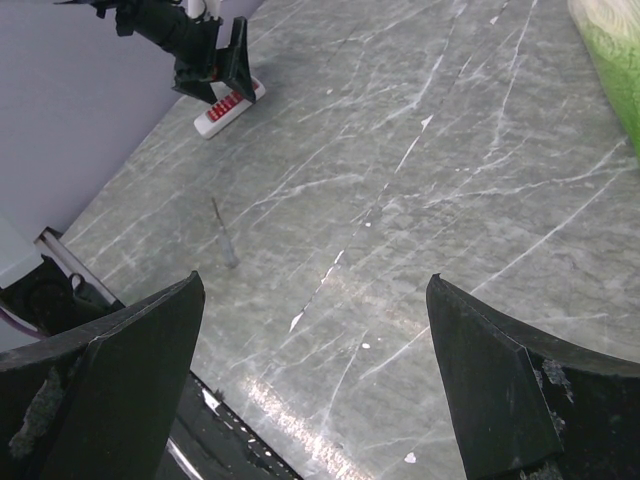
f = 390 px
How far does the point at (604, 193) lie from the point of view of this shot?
38cm
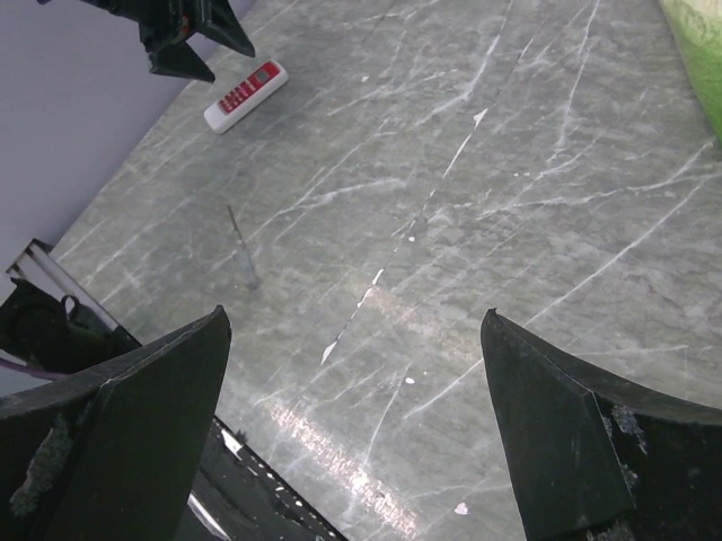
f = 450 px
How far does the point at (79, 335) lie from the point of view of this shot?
48cm
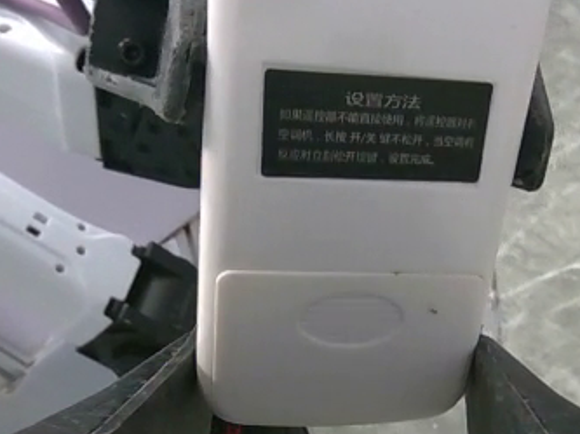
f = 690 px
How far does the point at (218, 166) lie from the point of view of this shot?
11cm
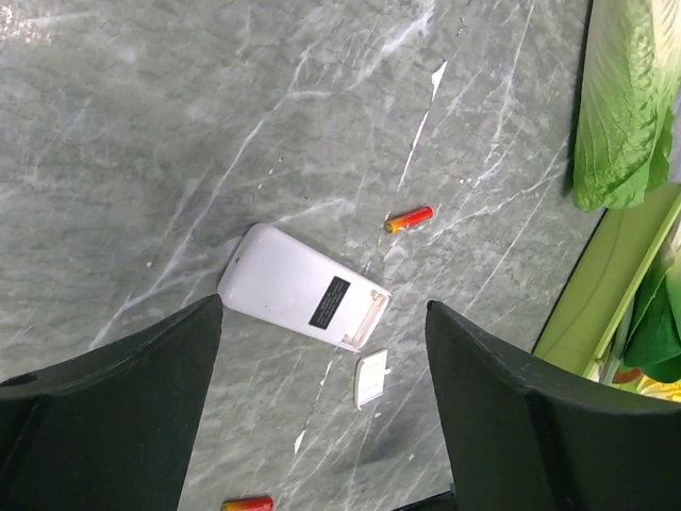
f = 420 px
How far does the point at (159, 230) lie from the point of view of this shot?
22cm
